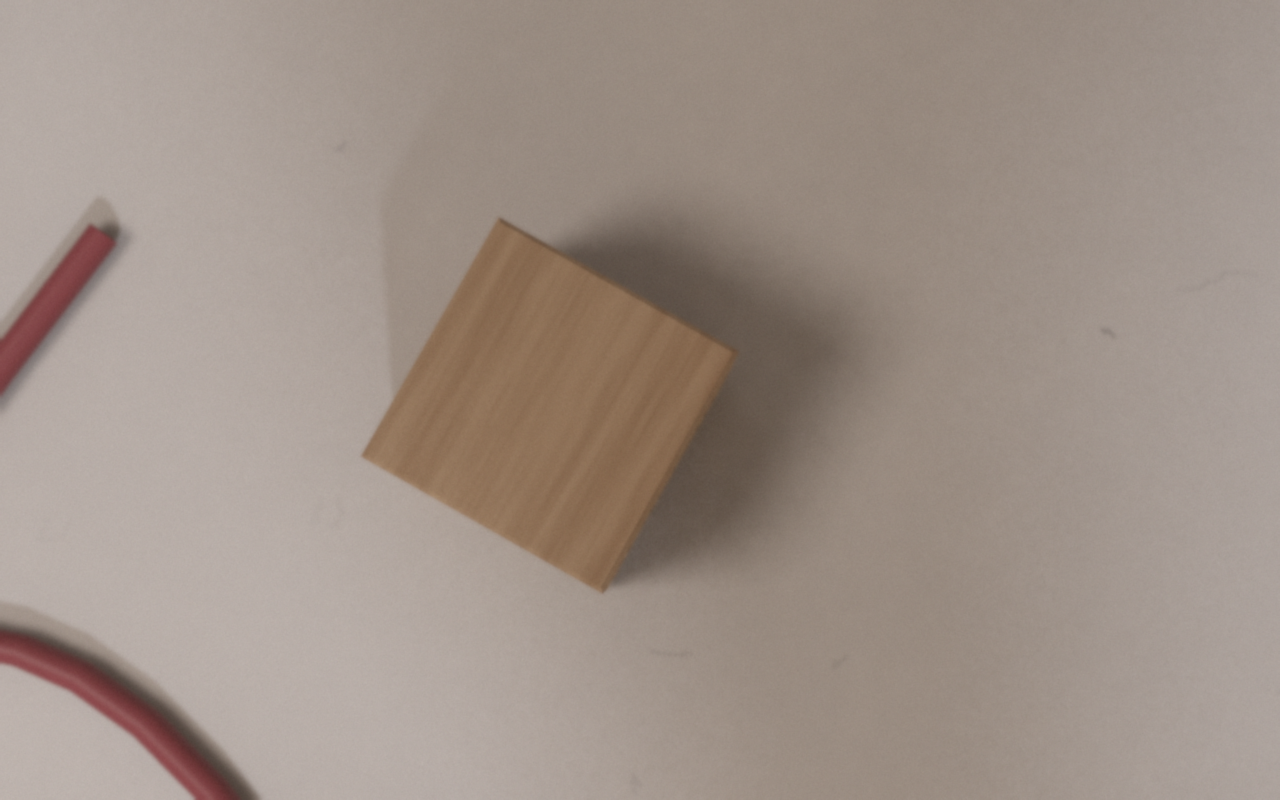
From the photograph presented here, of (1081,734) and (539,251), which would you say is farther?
(1081,734)

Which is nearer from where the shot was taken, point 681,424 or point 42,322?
point 681,424

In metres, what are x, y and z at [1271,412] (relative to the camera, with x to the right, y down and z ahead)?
(0.098, 0.002, 0.281)

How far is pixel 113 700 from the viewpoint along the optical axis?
10.75 inches

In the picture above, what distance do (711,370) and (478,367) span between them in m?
0.031

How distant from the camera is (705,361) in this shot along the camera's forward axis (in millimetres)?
245

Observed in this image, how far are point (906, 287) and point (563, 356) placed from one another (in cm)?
6.6

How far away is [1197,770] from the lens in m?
0.277

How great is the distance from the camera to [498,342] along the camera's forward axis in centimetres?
24.5

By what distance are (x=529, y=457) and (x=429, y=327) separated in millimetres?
47

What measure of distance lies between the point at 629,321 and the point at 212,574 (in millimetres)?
82

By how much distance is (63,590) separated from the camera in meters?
0.279

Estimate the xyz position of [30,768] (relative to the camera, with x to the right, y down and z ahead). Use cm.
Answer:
(-9.3, 5.6, 27.7)

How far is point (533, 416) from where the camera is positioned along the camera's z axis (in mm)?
244

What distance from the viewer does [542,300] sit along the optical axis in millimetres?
245

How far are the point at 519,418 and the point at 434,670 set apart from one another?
0.054m

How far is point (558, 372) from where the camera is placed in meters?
0.244

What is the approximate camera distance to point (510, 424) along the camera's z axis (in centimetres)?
24.4

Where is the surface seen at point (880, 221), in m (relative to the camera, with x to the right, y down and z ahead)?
(0.038, -0.028, 0.284)

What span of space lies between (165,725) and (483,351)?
8.1 centimetres
